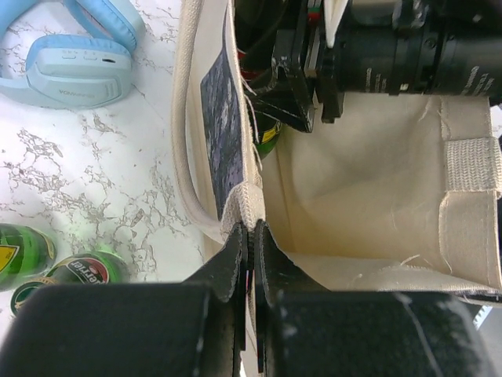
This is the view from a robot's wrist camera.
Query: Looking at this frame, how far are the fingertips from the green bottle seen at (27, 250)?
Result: 0.270 meters
